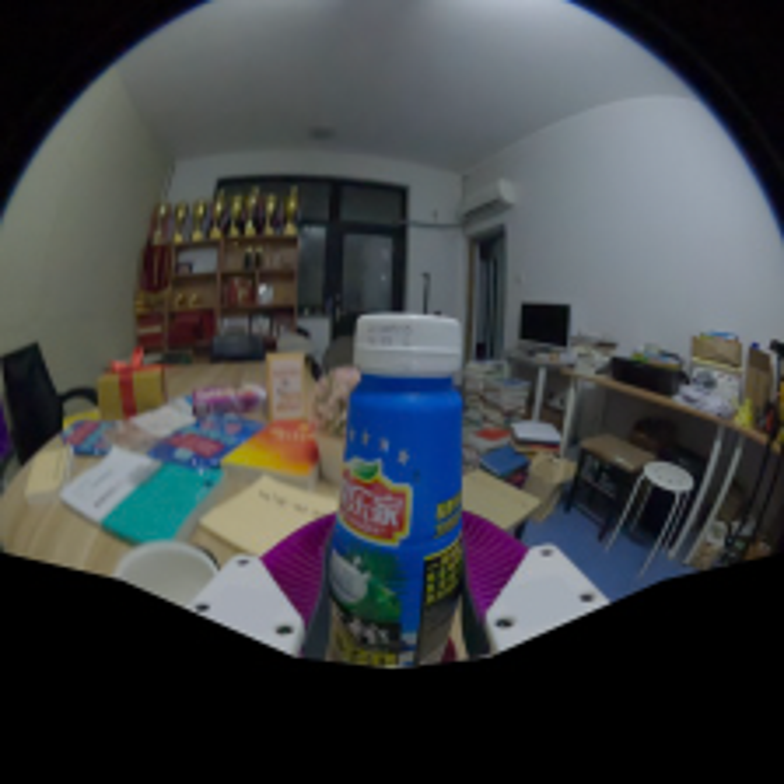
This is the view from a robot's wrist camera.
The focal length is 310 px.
Q1. If the camera may only move in a straight line, which of the blue bottle at [404, 474] or the dark doorway is the longer trip to bump?
A1. the dark doorway

Q2. With view-space z negative in front of the camera, would the white cap at [407, 344] or the dark doorway have a z of greater magnitude? Answer the dark doorway or the white cap at [407, 344].
A2. the dark doorway

Q3. In pixel coordinates with the origin at the top-left and y increasing downward, which has the smaller y value: the dark doorway or the blue bottle at [404, 474]?
A3. the dark doorway

Q4. Reading the picture as a north-up map, is the dark doorway further north than the blue bottle at [404, 474]?
A4. yes

